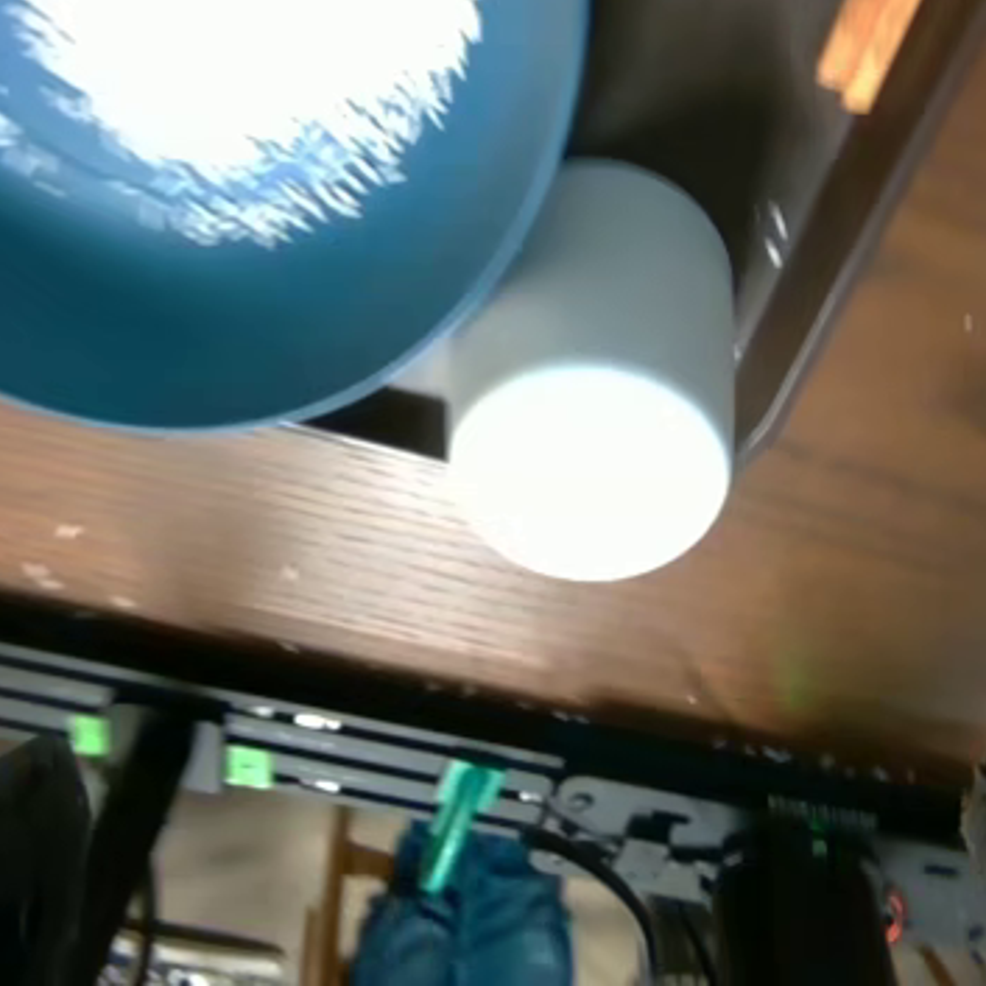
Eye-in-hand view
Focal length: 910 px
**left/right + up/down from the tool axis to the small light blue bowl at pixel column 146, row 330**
Left 3.8 in and up 0.4 in.

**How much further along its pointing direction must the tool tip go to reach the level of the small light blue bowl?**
Around 6.1 in.

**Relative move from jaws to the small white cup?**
Right 0.6 in, up 0.9 in and forward 3.6 in.

